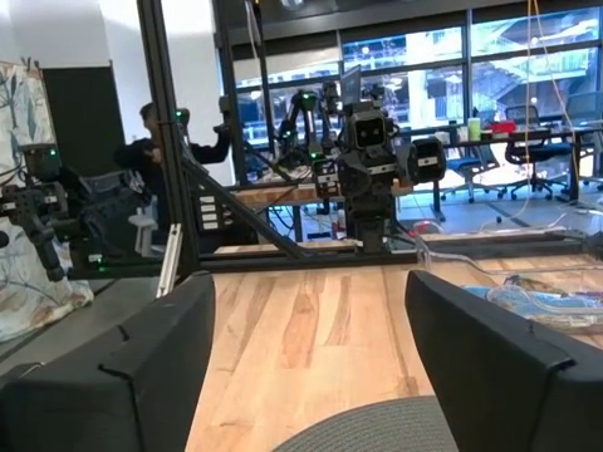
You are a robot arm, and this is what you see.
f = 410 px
How far is the spot at pixel (x=243, y=393) from the spot at pixel (x=210, y=409) in millimeters? A rough figure will do. Answer: 37mm
From the camera, how far is the spot at pixel (x=451, y=369) in millimeters? A rough figure will do. Answer: 86mm
Distance from camera to the spot at pixel (x=501, y=101) minus distance to the spot at pixel (x=210, y=409): what is it in millimeters? A rough figure will do. Answer: 4138mm
So how far away from us is the spot at pixel (x=391, y=134) in this picture in millimeters? A rough figure will do. Answer: 604mm
I want to know how far the spot at pixel (x=243, y=393) is from the camera. Measure in millimeters. A rough figure will do. Answer: 426mm
How far away from the viewer does the spot at pixel (x=43, y=123) sit in millimeters? A rough figure will do. Answer: 2896mm
What's the 3D distance the spot at pixel (x=501, y=101) to the spot at pixel (x=43, y=123) in millimeters? A rough figure will do. Answer: 4441mm
From the camera, how far is the spot at pixel (x=435, y=401) in millimeters? A rough figure will do. Answer: 389mm
